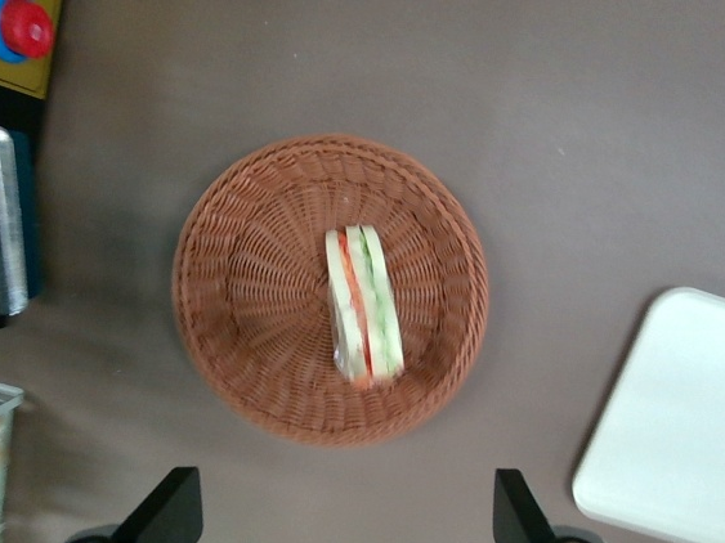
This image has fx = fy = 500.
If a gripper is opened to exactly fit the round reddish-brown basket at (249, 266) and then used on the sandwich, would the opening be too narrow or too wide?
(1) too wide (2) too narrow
(1)
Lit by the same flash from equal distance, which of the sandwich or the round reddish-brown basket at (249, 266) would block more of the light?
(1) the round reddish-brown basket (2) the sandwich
(1)
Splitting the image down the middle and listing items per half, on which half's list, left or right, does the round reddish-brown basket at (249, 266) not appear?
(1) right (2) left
(1)
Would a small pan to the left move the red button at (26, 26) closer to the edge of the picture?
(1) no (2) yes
(1)
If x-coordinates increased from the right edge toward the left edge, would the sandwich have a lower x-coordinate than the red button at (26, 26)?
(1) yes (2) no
(1)
